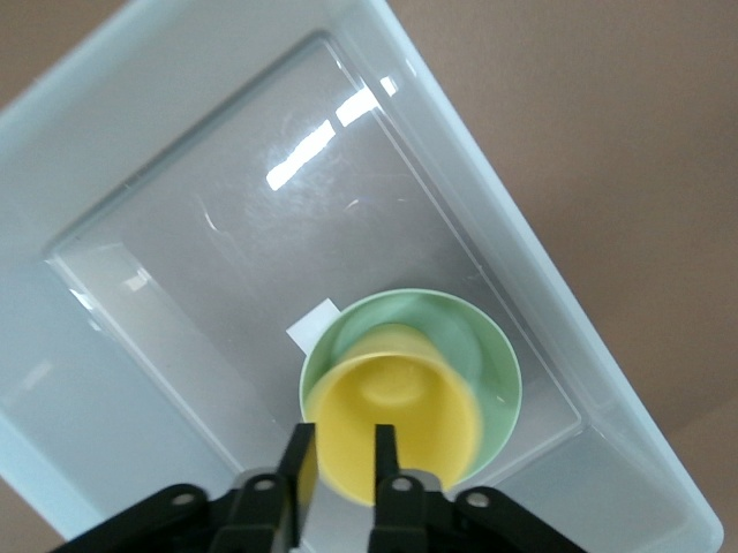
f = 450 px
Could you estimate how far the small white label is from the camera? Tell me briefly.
Estimated at 27.9 centimetres.
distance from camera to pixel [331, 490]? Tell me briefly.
Pixel [331, 490] sits about 29.9 centimetres away.
